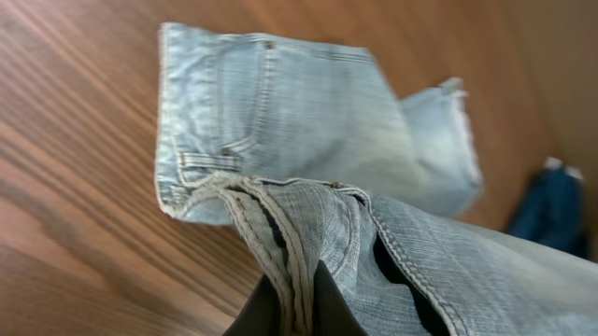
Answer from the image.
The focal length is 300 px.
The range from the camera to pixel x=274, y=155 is 30.8 centimetres.
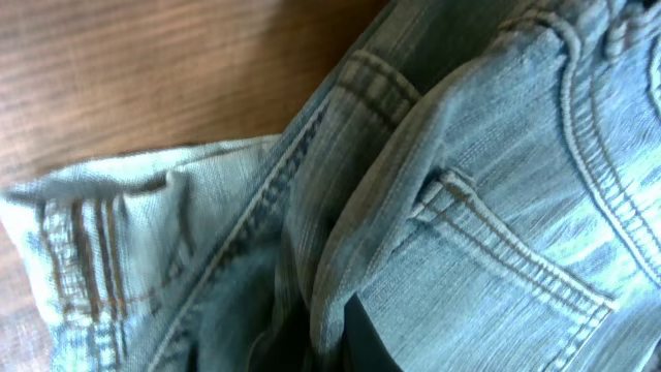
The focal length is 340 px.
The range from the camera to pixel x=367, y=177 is 9.8 centimetres.
